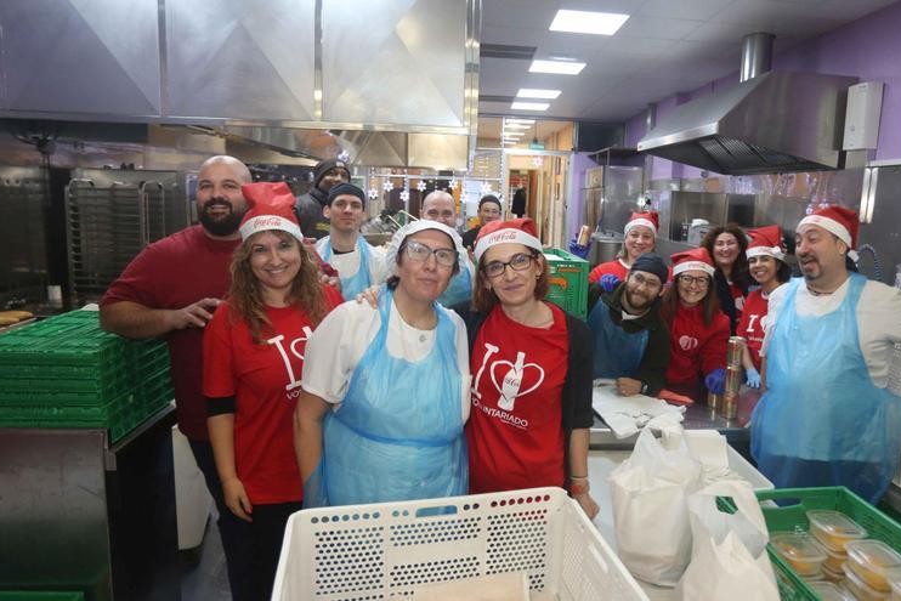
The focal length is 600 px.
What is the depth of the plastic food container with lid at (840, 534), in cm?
122.9
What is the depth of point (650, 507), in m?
1.04
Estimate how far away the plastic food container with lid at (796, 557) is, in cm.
118.5
